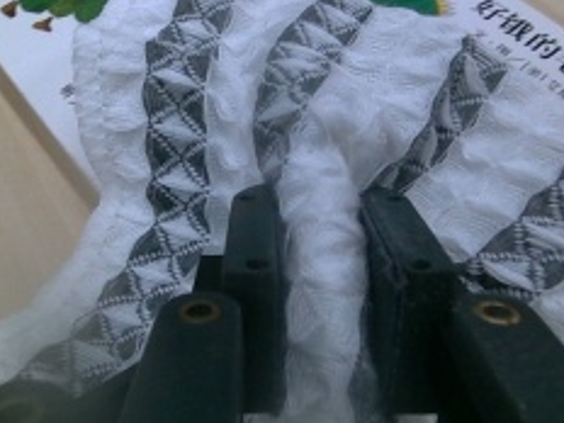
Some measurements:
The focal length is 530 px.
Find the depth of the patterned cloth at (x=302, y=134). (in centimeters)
9.9 cm
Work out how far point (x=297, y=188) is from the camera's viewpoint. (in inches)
3.7 in
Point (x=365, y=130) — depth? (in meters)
0.100 m
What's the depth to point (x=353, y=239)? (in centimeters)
8.8 cm
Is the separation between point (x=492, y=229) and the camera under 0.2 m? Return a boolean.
true
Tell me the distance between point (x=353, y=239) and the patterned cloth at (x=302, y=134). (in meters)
0.023 m
